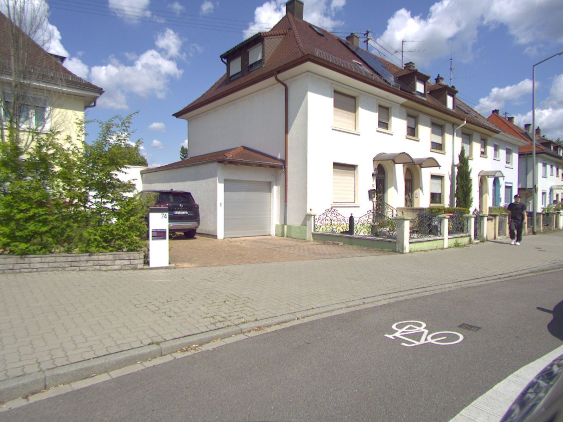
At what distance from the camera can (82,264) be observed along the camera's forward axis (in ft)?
20.7

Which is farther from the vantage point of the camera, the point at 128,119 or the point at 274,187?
the point at 274,187

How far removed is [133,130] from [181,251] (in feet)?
12.0

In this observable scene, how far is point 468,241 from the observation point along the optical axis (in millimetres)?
12732

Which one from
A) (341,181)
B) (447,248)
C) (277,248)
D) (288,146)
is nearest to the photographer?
(277,248)

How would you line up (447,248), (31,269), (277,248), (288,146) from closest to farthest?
(31,269) < (277,248) < (447,248) < (288,146)

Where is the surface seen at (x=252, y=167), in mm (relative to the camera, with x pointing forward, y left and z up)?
(13362, 1122, 1626)

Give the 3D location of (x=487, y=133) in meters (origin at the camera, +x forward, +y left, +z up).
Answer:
(24.74, -14.13, 5.12)

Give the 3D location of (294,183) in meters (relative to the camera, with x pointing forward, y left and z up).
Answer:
(13.42, -0.48, 1.01)

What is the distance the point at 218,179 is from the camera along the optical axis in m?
12.3

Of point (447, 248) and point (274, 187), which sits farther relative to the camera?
point (274, 187)

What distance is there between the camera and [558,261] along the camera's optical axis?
9.47 metres

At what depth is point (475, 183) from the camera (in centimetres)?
2352

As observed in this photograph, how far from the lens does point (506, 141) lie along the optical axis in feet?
89.7

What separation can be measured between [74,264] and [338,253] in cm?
637

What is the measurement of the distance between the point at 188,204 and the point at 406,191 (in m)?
11.0

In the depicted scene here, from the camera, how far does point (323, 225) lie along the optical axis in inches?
527

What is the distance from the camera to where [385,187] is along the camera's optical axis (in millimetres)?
16862

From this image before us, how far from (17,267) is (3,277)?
369 mm

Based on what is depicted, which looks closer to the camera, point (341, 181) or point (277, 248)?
point (277, 248)

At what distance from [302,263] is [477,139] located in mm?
20581

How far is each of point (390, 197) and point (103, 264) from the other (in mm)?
13564

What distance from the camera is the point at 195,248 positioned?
982 centimetres
